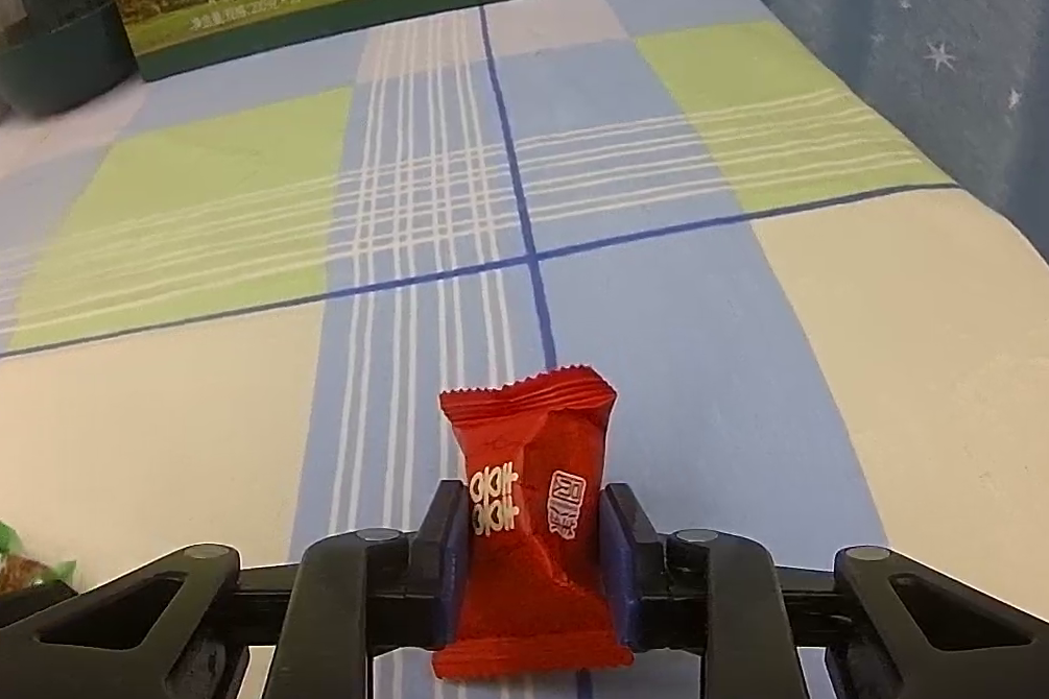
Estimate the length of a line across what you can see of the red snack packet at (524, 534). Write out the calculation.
Physical size: about 5.4 cm
Edges: (514, 382), (533, 672)
Apparent size = sqrt((533 - 514)^2 + (672 - 382)^2) = 291 px
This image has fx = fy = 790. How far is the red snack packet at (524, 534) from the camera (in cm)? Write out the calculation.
Depth = focal length * physical size / apparent size = 790 * 5.4 / 291 = 14.7 cm
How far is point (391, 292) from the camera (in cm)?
26.3
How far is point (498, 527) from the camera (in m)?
0.130
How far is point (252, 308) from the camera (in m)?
0.267
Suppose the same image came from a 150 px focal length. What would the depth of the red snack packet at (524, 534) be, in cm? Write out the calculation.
Depth = focal length * physical size / apparent size = 150 * 5.4 / 291 = 2.8 cm
